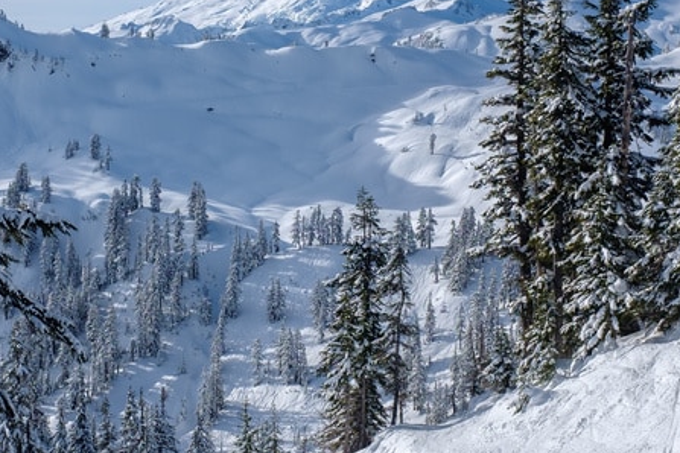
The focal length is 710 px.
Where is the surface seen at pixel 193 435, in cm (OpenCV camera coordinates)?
(-1367, 1919, 6639)

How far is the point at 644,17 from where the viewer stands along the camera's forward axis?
27.9 m

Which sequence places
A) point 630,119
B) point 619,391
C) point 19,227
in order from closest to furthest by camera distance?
point 19,227 → point 619,391 → point 630,119

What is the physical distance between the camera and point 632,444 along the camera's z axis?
20012mm

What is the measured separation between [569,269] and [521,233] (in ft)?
8.00

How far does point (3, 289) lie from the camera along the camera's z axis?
432 inches

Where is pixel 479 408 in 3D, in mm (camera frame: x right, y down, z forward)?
(5313, 7020, 29481)

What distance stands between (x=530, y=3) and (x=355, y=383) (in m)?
19.5

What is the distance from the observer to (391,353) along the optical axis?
39381 millimetres

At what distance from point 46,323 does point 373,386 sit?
27694mm

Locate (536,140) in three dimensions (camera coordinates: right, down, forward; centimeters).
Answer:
(733, -334, 2803)

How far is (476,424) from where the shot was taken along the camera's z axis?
26396mm

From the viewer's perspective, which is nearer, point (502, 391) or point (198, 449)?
point (502, 391)

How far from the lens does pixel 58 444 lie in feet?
226

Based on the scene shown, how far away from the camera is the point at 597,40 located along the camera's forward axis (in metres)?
29.4

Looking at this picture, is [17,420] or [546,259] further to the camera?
[546,259]

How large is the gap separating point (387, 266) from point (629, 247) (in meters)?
12.7

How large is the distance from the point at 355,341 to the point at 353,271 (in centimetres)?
347

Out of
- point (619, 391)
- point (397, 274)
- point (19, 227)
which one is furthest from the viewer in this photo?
point (397, 274)

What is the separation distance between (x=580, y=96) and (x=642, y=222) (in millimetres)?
5068

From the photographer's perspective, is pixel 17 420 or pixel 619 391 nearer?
pixel 17 420

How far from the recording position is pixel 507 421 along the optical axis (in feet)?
82.8

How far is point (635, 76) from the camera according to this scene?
2802 cm
